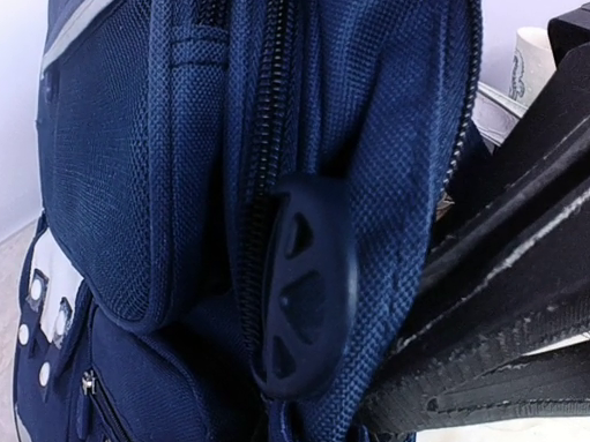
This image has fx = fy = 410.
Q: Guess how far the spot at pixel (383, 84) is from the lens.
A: About 6.2 centimetres from the camera.
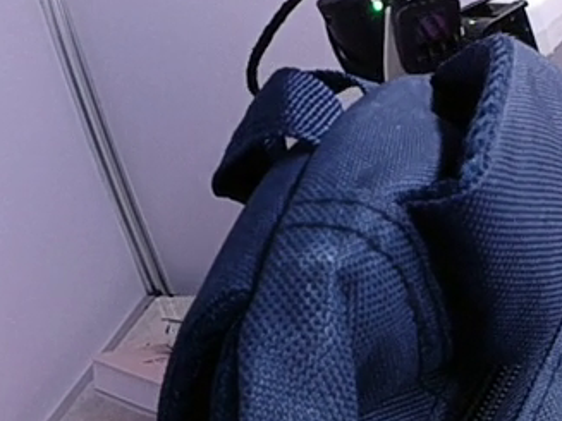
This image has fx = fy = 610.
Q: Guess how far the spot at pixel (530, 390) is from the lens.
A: About 10.8 centimetres from the camera.
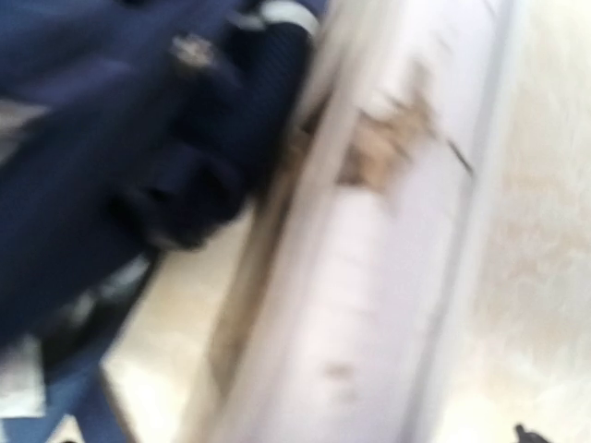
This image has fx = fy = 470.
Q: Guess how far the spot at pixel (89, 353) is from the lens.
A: About 16.5 centimetres from the camera.
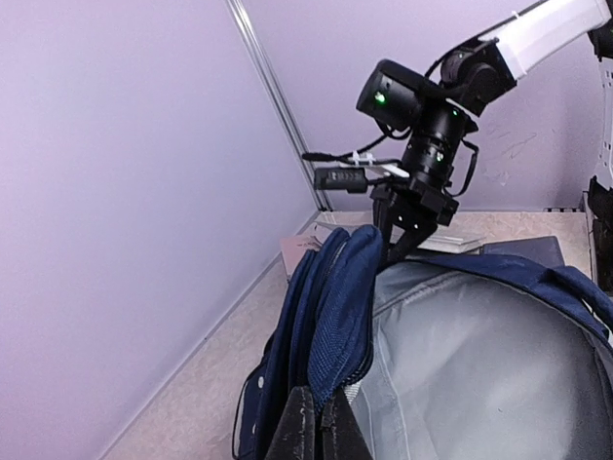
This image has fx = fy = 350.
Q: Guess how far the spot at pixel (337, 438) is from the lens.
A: About 6.7 centimetres from the camera.
